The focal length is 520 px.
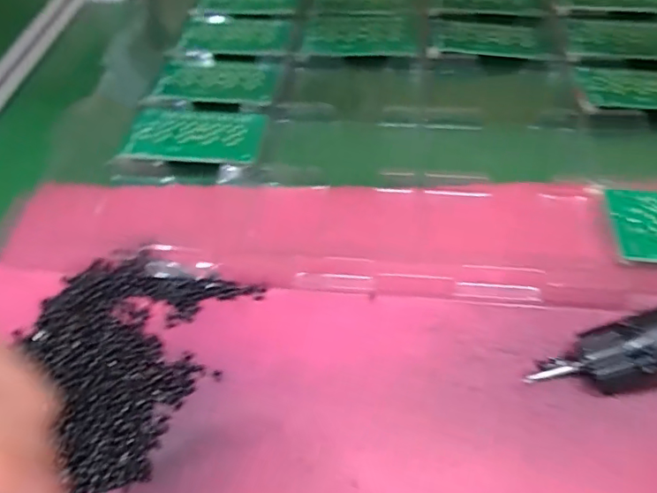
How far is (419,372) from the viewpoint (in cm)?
29.7

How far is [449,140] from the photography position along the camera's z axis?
15.47 inches

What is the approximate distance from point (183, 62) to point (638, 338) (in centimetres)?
40.5

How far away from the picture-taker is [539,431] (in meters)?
0.276

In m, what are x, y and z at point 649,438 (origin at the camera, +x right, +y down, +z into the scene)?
(0.164, 0.098, 0.266)

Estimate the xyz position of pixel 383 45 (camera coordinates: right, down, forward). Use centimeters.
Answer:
(4.9, -17.7, 45.8)

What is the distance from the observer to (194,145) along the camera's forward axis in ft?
1.310

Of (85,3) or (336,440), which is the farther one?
(85,3)

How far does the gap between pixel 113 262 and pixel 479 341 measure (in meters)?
0.240

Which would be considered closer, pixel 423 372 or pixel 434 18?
pixel 423 372

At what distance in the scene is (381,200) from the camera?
365 mm

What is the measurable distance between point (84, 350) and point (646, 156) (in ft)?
1.280

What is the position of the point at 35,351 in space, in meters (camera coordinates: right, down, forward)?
(-0.170, 0.061, 0.306)

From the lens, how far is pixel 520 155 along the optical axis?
37.7 centimetres

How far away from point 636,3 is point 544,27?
98 mm

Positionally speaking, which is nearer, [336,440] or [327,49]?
[336,440]

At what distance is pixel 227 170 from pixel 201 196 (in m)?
0.027

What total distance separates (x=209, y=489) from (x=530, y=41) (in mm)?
423

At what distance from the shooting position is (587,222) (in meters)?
0.337

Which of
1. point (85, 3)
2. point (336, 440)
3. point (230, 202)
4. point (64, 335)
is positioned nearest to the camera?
point (336, 440)

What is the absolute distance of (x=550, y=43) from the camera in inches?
17.48

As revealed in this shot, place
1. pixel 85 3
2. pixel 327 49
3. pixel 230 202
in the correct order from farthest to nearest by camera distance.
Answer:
pixel 85 3
pixel 327 49
pixel 230 202

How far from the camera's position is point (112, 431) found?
284mm
